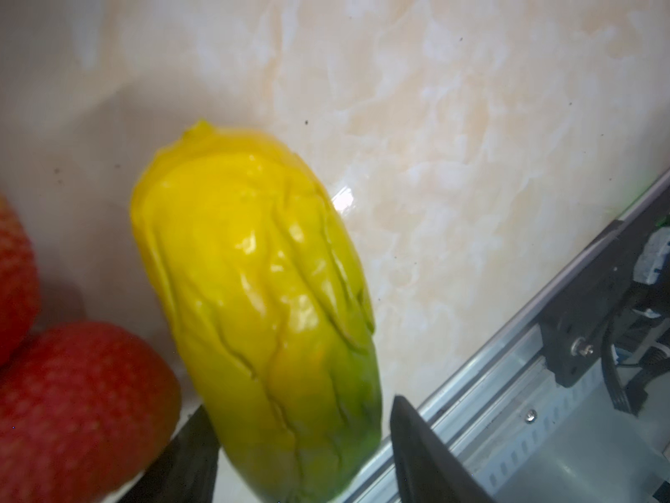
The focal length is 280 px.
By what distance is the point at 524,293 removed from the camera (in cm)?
17.8

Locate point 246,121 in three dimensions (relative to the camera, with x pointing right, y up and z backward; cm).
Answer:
(-2.7, 3.7, -8.3)

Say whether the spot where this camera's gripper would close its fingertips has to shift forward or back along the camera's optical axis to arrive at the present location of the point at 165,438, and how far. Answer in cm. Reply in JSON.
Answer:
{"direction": "back", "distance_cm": 2.3}

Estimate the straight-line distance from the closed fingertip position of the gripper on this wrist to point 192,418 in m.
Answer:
0.035

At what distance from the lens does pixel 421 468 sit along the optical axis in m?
0.073

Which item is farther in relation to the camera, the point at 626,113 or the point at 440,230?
the point at 626,113

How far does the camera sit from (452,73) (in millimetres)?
114

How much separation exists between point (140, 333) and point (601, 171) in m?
0.244

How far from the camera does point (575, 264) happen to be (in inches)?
7.59

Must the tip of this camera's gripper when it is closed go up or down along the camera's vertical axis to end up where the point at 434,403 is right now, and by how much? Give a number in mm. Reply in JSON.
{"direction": "down", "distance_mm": 30}

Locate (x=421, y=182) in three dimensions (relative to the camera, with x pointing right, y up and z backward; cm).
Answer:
(3.5, 2.7, -12.1)

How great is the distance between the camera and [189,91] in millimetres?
74

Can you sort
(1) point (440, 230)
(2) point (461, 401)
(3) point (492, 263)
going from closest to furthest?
(1) point (440, 230), (3) point (492, 263), (2) point (461, 401)

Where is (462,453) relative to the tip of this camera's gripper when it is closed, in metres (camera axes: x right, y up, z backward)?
(0.093, -0.072, -0.100)

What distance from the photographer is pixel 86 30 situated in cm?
6.1

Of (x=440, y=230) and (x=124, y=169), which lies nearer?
(x=124, y=169)

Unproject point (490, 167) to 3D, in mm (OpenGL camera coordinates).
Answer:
(70, 36, -137)

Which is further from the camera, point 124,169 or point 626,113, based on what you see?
point 626,113

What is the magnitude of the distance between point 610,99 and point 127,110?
22.3 cm

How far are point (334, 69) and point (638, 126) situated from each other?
0.647ft

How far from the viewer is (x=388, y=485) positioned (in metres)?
0.168

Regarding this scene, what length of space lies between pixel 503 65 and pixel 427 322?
109 millimetres

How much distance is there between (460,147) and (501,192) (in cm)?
3.6

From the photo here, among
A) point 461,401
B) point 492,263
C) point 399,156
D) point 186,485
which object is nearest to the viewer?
point 186,485

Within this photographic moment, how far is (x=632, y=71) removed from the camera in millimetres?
166

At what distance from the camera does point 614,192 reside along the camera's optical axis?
0.628 feet
